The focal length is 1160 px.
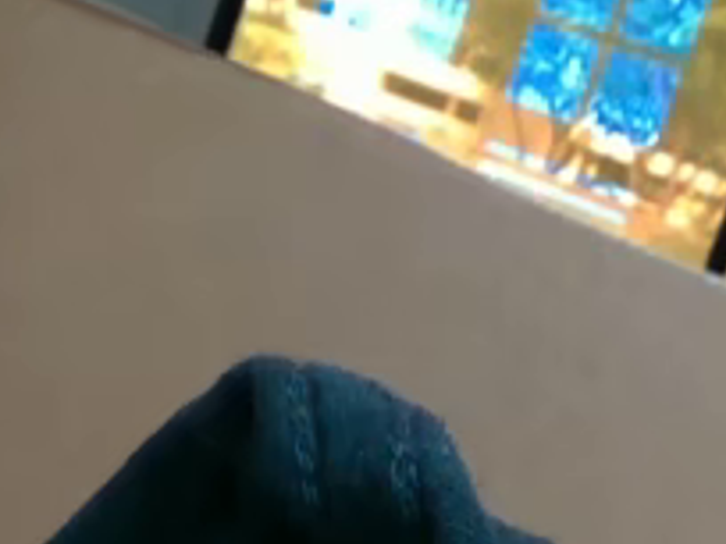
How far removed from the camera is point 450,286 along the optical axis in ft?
1.739

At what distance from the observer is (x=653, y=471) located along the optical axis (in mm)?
506

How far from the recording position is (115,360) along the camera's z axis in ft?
1.946

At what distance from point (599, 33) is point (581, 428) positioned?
182.5 centimetres

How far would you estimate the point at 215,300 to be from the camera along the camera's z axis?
571 millimetres

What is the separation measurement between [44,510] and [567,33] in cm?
182.3

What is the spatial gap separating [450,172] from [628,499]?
167 mm

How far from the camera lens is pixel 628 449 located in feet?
1.669

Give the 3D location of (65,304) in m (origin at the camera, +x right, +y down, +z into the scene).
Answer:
(-0.147, 0.015, 0.601)

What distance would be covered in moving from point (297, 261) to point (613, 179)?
1.769m

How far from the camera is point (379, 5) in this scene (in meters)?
2.366

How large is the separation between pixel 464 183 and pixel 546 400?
105 millimetres

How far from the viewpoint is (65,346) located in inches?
23.75

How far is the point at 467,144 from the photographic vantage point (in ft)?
7.645

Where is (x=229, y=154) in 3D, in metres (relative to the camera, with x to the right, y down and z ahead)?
(-0.062, -0.057, 0.563)

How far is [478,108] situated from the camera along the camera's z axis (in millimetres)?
2316

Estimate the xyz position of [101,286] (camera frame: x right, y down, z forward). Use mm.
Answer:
(-128, 6, 594)
